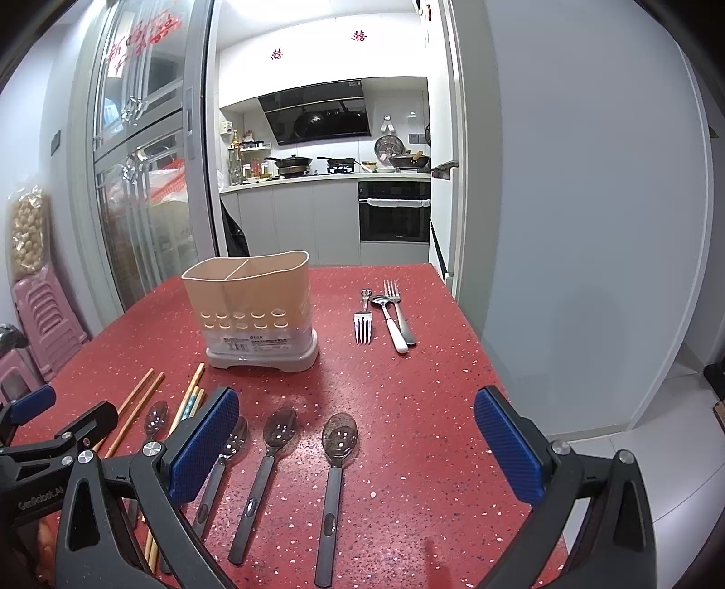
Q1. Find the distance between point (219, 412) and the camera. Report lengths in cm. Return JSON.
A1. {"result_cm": 8.8}

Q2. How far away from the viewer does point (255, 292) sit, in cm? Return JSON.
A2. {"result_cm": 28.5}

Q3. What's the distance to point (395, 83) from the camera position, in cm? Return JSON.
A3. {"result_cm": 169.3}

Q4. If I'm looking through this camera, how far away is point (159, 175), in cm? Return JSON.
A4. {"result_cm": 69.2}

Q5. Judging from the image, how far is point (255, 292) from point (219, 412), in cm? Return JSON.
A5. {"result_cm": 21.2}

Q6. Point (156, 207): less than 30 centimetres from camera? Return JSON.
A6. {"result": false}

